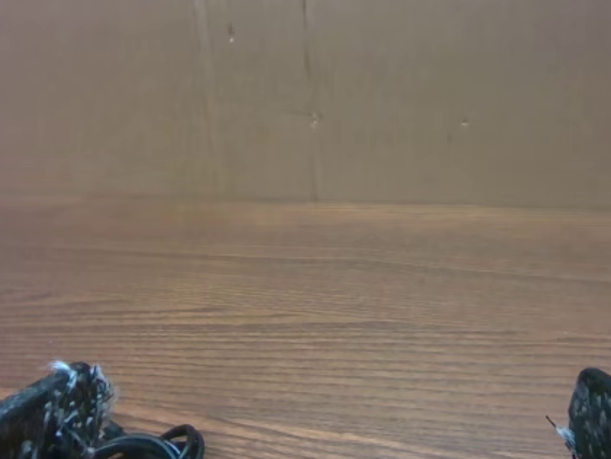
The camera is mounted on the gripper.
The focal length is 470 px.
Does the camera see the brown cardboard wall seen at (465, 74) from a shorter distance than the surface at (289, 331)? no
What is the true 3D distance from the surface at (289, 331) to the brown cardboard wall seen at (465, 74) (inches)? 14.2 in
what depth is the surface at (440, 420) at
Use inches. 12.1 in
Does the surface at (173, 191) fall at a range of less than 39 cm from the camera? no
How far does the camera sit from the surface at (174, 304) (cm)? 46.2 cm
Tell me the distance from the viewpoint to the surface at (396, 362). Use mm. 358 mm
